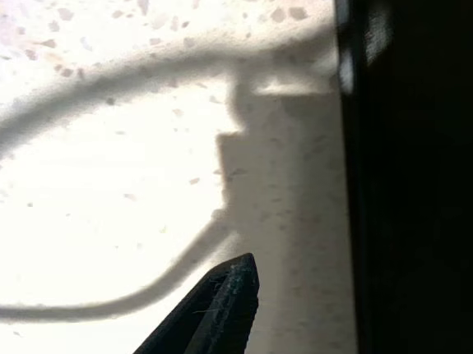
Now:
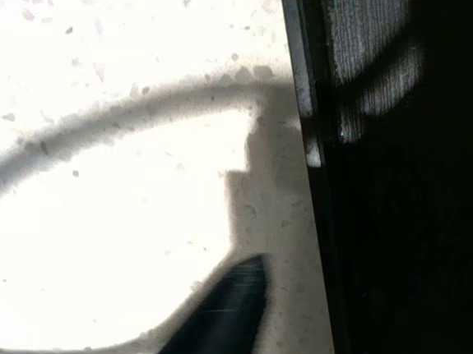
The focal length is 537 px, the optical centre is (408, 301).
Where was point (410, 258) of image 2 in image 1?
[420, 191]
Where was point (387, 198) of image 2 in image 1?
[403, 134]
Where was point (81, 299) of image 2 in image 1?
[105, 225]
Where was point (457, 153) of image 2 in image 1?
[468, 95]
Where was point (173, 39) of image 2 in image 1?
out of view
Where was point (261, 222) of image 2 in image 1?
[284, 154]
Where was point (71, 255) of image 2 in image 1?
[99, 181]
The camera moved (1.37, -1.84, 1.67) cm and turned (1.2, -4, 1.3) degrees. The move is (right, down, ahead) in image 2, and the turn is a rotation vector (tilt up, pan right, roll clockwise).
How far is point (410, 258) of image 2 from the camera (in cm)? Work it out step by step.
In image 1: (420, 191)
Lens distortion: small
Without the rotation = (420, 191) rotated by (-1.2, 4, -1.3) degrees = (455, 202)
Disparity in y = 202 - 258 = -56 px
Pixels from centre = 202 - 301 = -99 px
Depth = (focal length * move down - pixels from centre * move ahead) / disparity = (537 * (-1.84) - (-99) * 1.67) / (-56) = (-988.08 - (-165.33)) / (-56) = -822.75 / (-56) = 14.7 cm
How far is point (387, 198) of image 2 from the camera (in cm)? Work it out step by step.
In image 1: (403, 134)
Lens distortion: small
Without the rotation = (403, 134) rotated by (-1.2, 4, -1.3) degrees = (437, 146)
Disparity in y = 146 - 198 = -52 px
Pixels from centre = 146 - 301 = -155 px
Depth = (focal length * move down - pixels from centre * move ahead) / disparity = (537 * (-1.84) - (-155) * 1.67) / (-52) = (-988.08 - (-258.85)) / (-52) = -729.23 / (-52) = 14.0 cm
